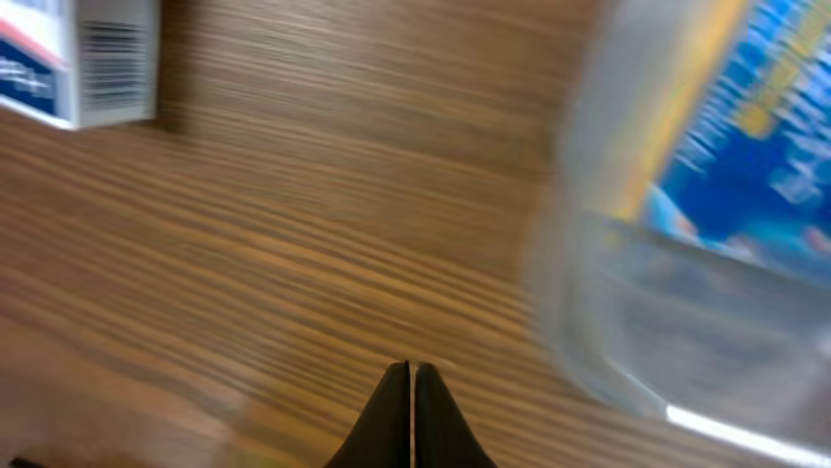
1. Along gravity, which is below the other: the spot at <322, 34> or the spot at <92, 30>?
spot at <322, 34>
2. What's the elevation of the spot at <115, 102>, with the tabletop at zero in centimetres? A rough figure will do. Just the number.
2
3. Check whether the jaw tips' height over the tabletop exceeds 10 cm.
No
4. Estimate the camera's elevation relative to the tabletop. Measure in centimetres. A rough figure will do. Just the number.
15
